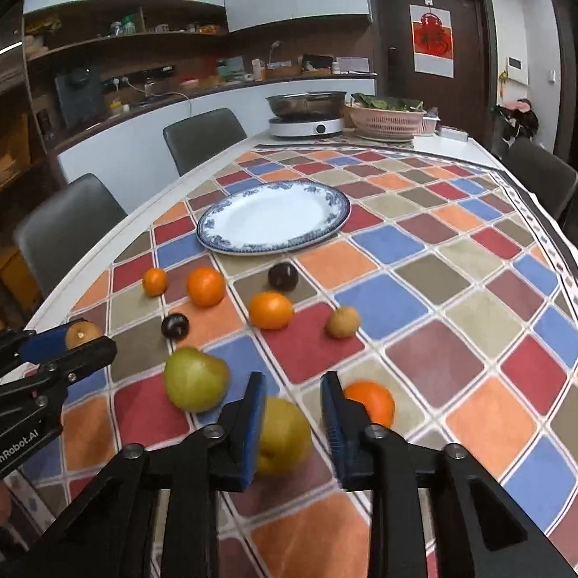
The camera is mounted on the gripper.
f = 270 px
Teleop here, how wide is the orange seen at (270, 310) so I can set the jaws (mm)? 37mm
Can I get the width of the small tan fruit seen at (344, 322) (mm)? 25mm
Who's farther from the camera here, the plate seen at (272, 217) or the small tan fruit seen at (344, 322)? The plate
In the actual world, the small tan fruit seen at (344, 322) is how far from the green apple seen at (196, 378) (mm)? 119mm
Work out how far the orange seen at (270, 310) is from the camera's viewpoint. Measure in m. 0.223m
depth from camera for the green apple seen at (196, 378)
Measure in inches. 6.5in
